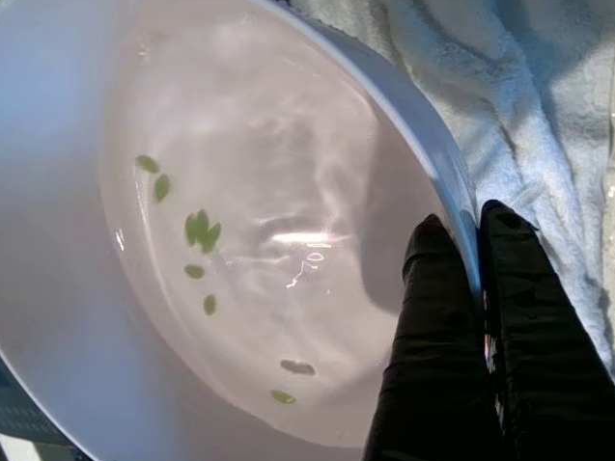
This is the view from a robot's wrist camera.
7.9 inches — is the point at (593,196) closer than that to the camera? nope
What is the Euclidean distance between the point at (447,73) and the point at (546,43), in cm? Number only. 5.2
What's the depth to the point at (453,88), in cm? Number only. 31.7
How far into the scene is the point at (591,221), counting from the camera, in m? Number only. 0.312
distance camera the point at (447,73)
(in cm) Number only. 31.7
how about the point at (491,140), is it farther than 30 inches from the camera nope
